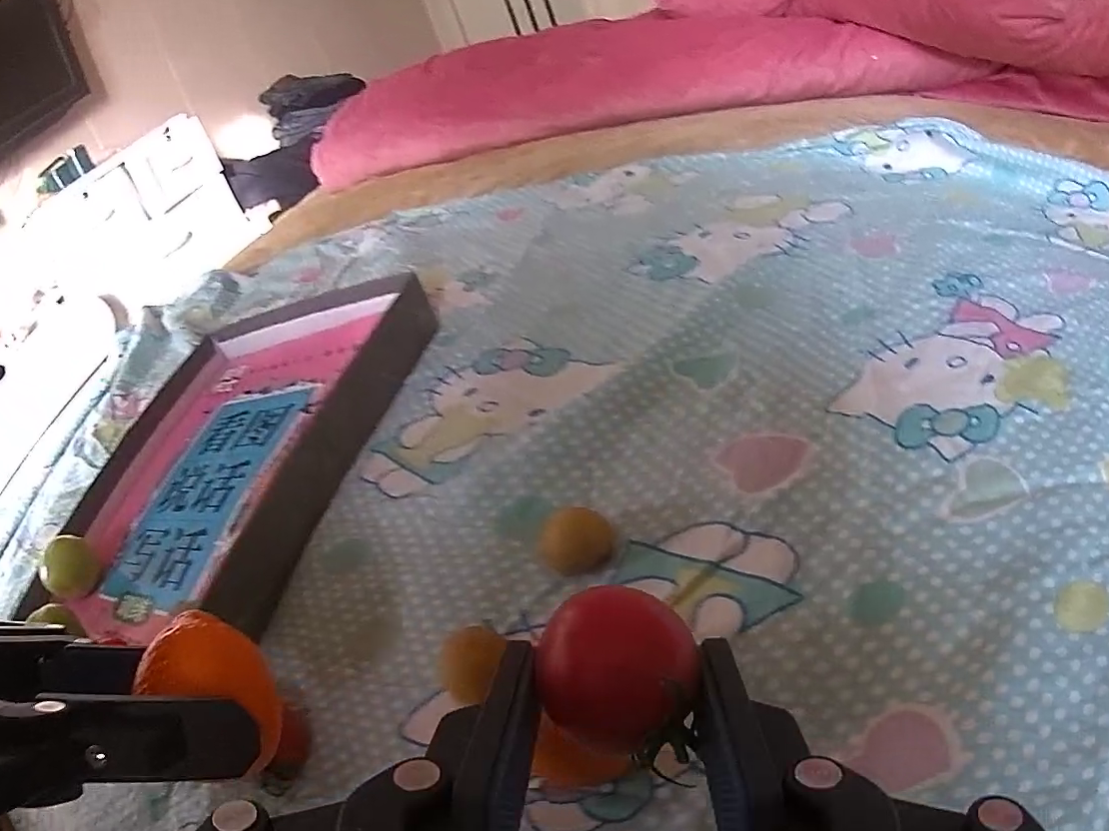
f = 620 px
**Not the pixel distance, the real one: how far is the pink quilt @ (x=834, y=28) from the pale blue cartoon-cat sheet @ (x=1039, y=479)?**
63 centimetres

**How far from the camera would you say the pink quilt is?**
51 centimetres

**What's the grasp width for the red tomato @ (x=617, y=659)?**
3 centimetres

**Which is farther out, the pale blue cartoon-cat sheet or the red tomato @ (x=617, y=659)?**
The pale blue cartoon-cat sheet

